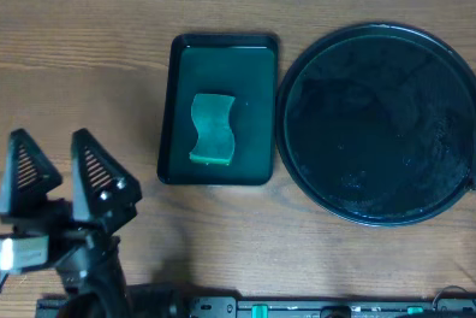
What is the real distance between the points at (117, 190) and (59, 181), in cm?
9.4
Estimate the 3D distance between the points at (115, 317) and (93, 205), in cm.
13.8
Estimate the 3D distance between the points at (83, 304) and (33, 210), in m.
0.100
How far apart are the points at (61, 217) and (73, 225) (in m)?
0.017
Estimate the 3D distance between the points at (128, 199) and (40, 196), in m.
0.102
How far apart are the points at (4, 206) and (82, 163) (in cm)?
10.1
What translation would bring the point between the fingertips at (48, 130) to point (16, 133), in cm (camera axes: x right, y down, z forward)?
-3.6, 0.3, 1.2
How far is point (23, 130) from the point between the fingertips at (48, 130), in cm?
3.8
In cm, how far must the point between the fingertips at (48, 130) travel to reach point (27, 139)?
4.0
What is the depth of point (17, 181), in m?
0.514
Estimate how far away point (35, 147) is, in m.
0.532
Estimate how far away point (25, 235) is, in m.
0.507
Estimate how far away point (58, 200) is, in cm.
56.5
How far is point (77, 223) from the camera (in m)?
0.520
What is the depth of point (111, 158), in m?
0.506
